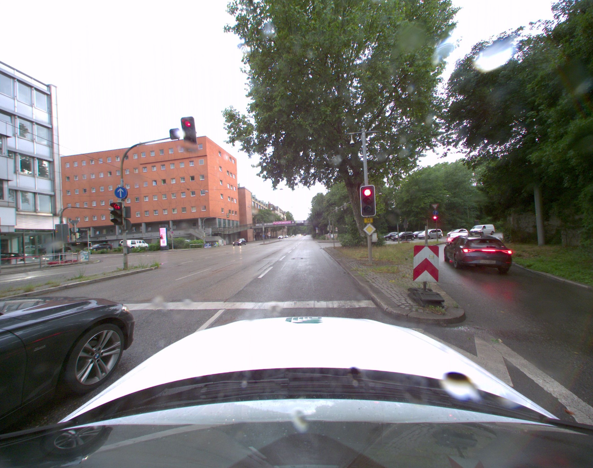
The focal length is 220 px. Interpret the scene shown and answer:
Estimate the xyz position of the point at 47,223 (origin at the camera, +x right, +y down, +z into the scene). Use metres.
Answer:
(-25.39, -0.91, 22.28)

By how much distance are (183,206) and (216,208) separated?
8.04 m

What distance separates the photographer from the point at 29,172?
77.0 feet

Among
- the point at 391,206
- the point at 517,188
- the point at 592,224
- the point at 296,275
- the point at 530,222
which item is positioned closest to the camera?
the point at 296,275

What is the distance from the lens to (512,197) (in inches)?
733

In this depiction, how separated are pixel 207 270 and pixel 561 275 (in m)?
13.8

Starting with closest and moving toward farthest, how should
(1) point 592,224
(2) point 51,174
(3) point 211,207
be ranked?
1. (1) point 592,224
2. (2) point 51,174
3. (3) point 211,207

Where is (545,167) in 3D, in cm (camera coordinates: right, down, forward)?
(884, -233, 799)

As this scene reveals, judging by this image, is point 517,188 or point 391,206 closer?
point 517,188

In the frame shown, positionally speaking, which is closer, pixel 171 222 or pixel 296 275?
pixel 296 275

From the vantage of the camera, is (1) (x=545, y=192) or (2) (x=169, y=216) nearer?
(1) (x=545, y=192)

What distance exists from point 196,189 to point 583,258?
62.5 m

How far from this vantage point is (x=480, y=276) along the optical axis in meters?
8.03

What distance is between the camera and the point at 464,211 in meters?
63.5

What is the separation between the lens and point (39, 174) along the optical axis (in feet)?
77.3

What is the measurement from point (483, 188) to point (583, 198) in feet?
57.5

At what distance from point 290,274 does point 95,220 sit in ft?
257

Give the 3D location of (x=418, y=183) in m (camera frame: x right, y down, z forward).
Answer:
(29.72, -12.24, 56.18)

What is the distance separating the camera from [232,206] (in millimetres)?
69108

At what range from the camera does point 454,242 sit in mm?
11144

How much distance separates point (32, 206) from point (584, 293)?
38.1 metres

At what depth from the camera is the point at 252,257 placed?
16.3 m

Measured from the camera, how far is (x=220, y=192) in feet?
204
